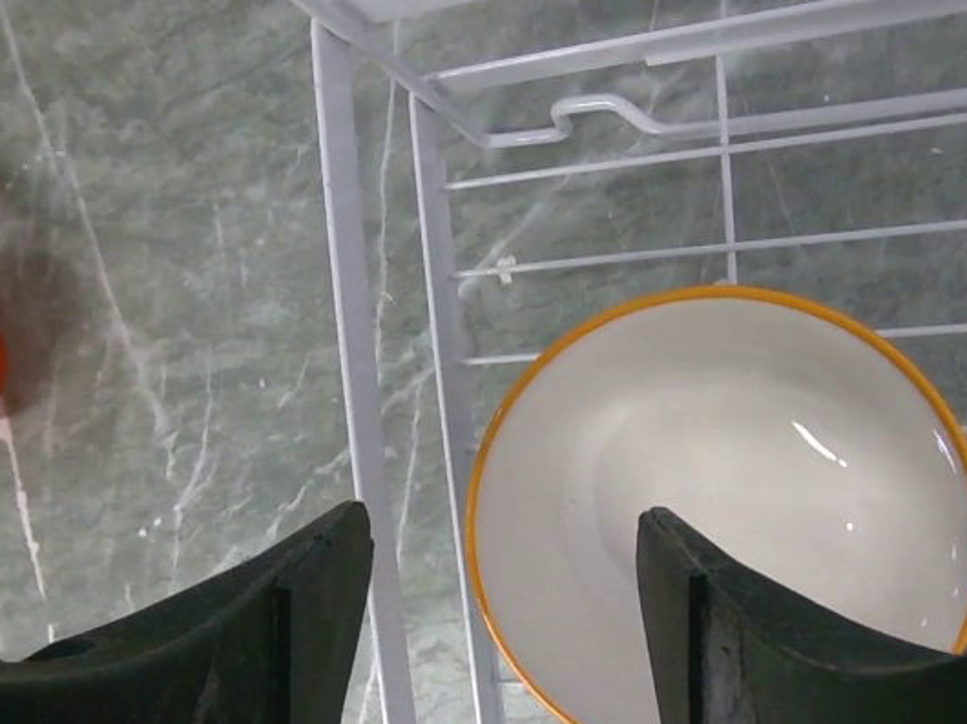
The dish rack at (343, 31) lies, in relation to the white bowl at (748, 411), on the left side of it in the image.
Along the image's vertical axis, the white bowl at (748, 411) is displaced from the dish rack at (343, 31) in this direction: down.
